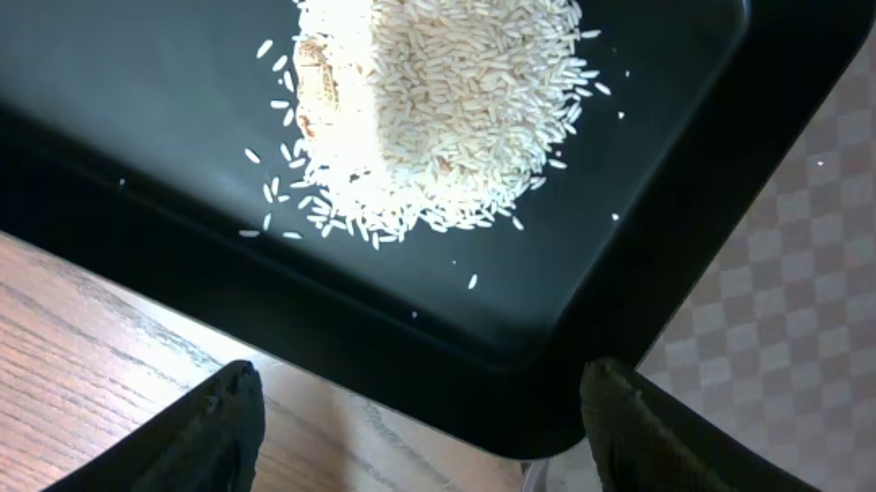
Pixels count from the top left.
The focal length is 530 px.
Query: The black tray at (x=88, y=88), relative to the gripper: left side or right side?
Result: left
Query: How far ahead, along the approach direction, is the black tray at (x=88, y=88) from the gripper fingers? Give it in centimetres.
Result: 10.4
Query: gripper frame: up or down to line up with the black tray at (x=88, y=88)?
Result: up
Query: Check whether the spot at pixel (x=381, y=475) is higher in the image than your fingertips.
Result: no
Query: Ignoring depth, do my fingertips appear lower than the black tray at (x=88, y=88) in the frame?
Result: yes
